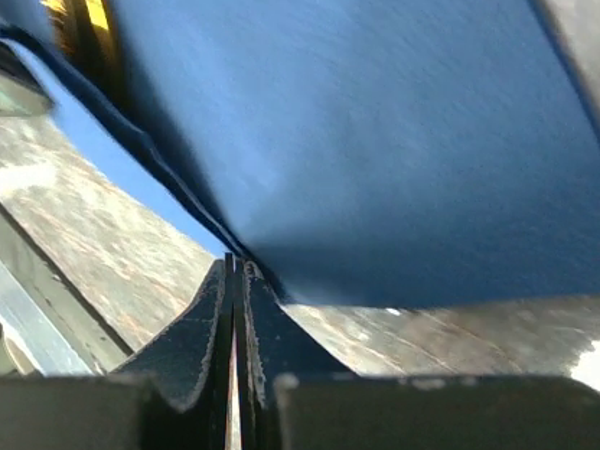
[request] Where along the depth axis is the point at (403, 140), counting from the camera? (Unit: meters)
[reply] 0.10 meters
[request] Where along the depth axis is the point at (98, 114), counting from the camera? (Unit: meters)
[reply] 0.16 meters
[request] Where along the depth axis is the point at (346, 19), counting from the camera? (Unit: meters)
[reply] 0.09 meters
